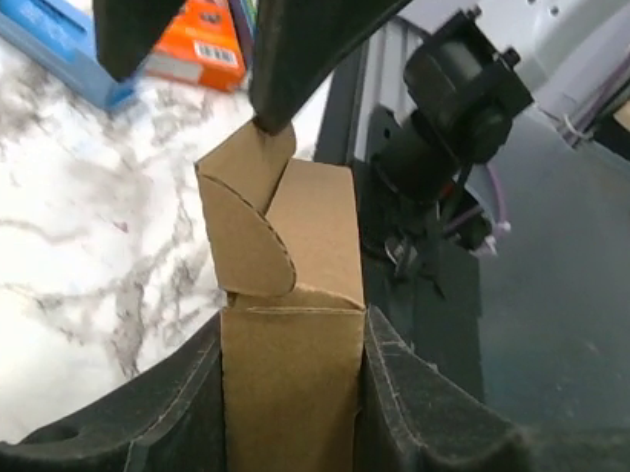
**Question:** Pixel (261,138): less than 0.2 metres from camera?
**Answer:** yes

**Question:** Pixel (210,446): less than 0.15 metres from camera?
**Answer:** yes

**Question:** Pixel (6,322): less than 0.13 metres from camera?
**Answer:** no

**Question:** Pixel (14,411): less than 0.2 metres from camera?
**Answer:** no

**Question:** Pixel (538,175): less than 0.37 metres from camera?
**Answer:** no

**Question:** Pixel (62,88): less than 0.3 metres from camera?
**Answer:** no

